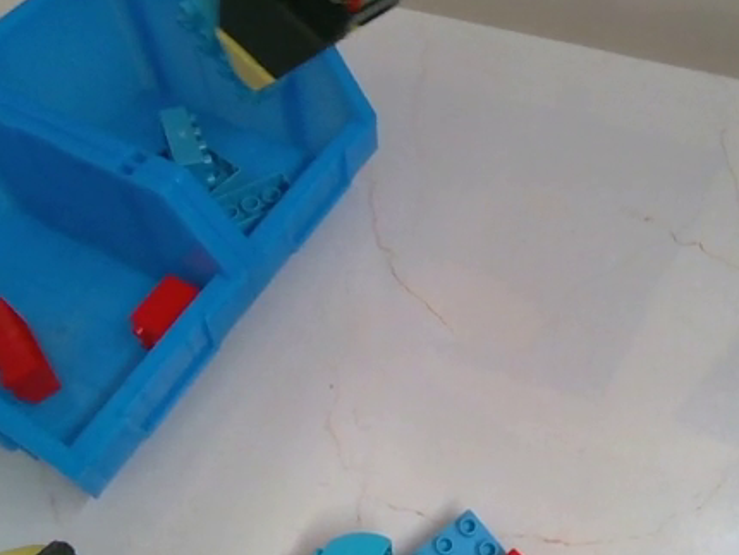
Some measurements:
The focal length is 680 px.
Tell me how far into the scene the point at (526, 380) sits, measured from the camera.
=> 0.419 m, roughly.
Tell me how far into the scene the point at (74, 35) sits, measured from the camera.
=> 0.512 m, roughly.
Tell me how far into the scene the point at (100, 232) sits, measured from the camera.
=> 0.464 m, roughly.
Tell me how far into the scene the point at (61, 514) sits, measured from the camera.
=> 0.386 m, roughly.
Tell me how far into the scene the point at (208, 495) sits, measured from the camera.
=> 0.387 m, roughly.
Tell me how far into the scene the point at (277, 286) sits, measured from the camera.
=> 0.472 m, roughly.
